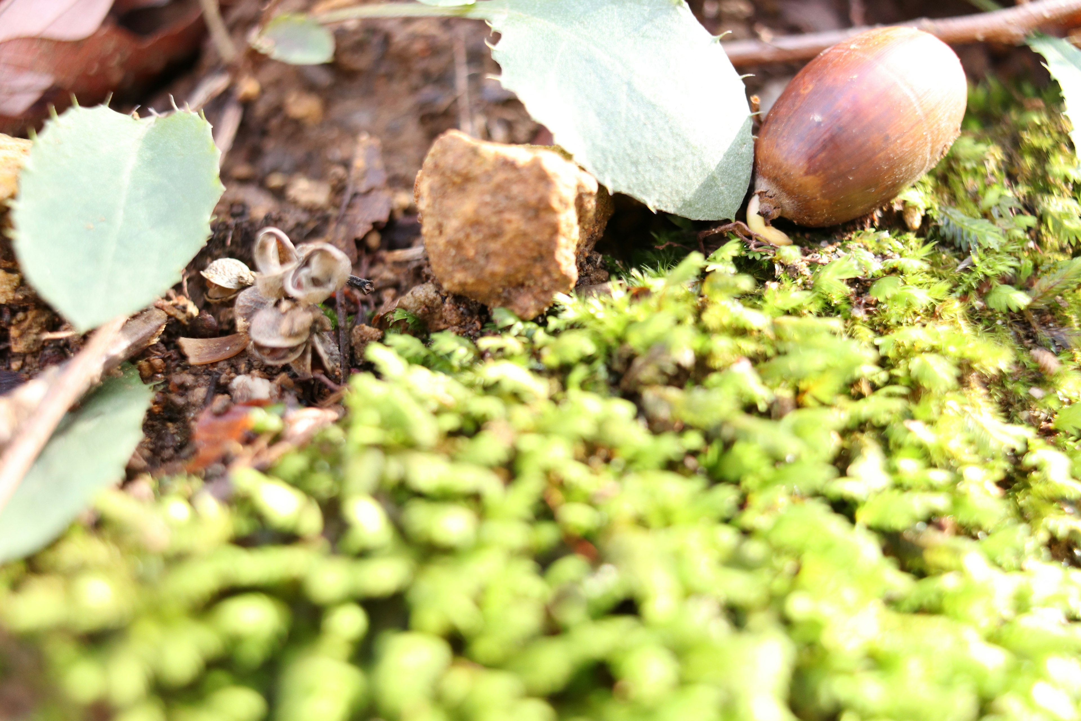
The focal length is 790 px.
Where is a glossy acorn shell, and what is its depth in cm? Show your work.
Location: (858, 126)
Edges: (763, 204), (951, 51)
Span in pixels = √((951 - 763)² + (204 - 51)²) = 242 px
Physical span ≈ 2.1 cm
Depth = focal length × physical span / span in pixels = 790 × 2.1 / 242 = 6.9 cm
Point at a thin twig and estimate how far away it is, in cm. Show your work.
Location: (463, 84)
Edges: (457, 28), (468, 135)
Span in pixels = √((468 - 457)² + (135 - 28)²) = 108 px
Physical span ≈ 1.3 cm
Depth = focal length × physical span / span in pixels = 790 × 1.3 / 108 = 9.5 cm
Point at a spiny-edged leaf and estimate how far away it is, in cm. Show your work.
Location: (114, 210)
Edges: (47, 298), (187, 113)
Span in pixels = √((187 - 47)² + (298 - 113)²) = 232 px
Physical span ≈ 1.8 cm
Depth = focal length × physical span / span in pixels = 790 × 1.8 / 232 = 6.1 cm
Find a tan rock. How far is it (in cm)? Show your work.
Location: (507, 220)
Edges: (416, 178), (587, 252)
Span in pixels = √((587 - 416)² + (252 - 178)²) = 186 px
Physical span ≈ 1.5 cm
Depth = focal length × physical span / span in pixels = 790 × 1.5 / 186 = 6.4 cm
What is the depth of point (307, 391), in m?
0.066
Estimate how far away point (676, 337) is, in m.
0.057
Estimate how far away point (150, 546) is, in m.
0.046
